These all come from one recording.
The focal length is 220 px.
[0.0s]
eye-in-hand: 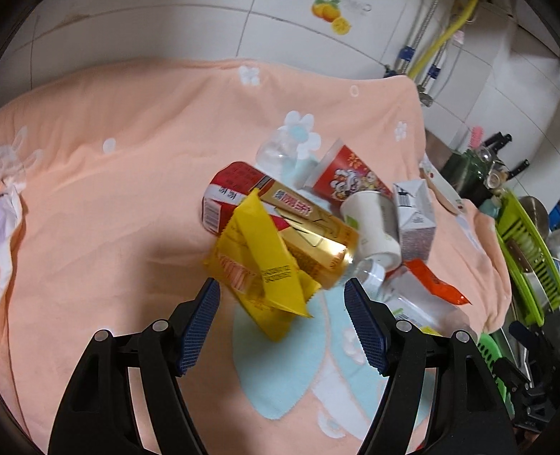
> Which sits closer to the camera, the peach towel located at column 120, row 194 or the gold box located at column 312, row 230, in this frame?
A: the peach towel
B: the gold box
B: the gold box
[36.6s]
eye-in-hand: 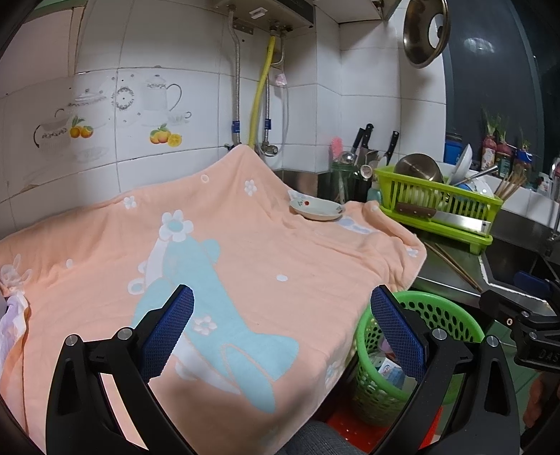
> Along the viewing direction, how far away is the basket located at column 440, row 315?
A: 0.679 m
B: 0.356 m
B: 0.356 m
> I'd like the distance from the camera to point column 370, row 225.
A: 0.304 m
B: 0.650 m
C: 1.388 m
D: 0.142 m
B: 0.650 m
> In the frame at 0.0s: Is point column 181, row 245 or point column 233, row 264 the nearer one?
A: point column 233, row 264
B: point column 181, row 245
A: point column 233, row 264
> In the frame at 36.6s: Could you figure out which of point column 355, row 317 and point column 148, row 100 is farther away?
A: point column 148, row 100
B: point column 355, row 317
A: point column 148, row 100
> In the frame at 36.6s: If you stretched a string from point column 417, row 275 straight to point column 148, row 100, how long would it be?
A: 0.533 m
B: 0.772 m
B: 0.772 m
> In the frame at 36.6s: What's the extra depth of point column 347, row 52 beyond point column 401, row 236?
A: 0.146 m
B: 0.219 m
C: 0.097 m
B: 0.219 m
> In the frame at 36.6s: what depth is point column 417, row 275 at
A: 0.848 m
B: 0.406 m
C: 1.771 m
B: 0.406 m
